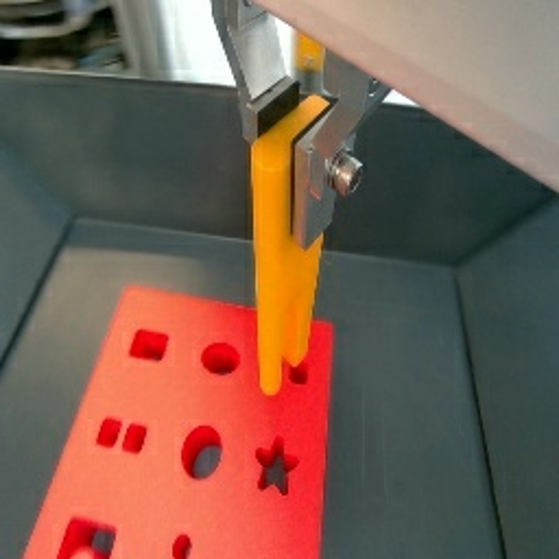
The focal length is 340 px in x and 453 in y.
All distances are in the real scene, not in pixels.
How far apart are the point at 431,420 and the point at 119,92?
0.434 meters

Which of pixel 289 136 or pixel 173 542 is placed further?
pixel 173 542

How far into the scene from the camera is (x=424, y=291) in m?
0.433

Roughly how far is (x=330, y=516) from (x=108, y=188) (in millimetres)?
401

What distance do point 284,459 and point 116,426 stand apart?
0.519ft

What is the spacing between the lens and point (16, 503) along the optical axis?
324 millimetres

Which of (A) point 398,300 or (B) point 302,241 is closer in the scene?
(B) point 302,241

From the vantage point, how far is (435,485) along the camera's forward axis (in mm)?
332

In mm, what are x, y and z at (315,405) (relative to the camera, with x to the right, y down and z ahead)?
(39, 88, 318)

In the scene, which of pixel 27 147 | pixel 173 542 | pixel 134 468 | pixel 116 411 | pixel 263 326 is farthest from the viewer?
pixel 27 147

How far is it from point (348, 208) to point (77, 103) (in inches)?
13.11

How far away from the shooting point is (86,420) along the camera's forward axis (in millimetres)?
310

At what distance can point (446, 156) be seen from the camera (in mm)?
375

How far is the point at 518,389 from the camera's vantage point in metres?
0.336

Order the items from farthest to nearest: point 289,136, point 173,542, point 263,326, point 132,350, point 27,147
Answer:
1. point 27,147
2. point 132,350
3. point 173,542
4. point 263,326
5. point 289,136

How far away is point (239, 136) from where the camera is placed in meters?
0.397

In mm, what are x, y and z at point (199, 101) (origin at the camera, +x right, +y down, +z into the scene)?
(-81, -148, 376)

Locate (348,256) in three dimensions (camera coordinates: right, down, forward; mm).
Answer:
(101, -23, 458)

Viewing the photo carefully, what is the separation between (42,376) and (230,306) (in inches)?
8.79

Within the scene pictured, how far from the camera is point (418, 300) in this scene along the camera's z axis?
42.8cm

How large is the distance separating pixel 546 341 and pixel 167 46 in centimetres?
48.8

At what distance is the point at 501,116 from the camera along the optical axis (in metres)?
0.062

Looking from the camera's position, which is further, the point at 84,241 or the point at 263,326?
the point at 84,241
